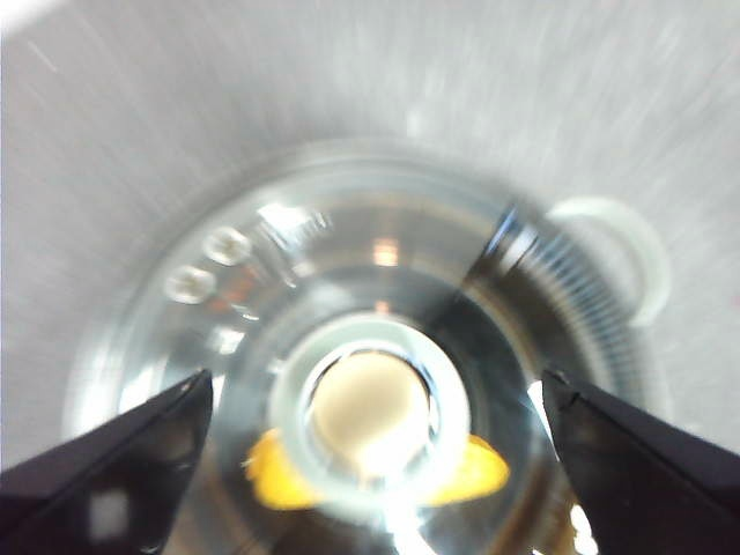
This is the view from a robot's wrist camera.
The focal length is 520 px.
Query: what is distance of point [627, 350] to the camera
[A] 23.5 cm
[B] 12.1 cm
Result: A
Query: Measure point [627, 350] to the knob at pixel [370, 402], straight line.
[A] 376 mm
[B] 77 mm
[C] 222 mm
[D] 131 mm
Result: D
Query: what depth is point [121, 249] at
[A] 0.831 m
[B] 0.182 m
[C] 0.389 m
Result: C
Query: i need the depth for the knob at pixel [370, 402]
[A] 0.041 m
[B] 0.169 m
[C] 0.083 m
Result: B
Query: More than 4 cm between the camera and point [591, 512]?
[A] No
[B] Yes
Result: B
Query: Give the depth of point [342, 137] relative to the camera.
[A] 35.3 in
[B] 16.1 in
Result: B
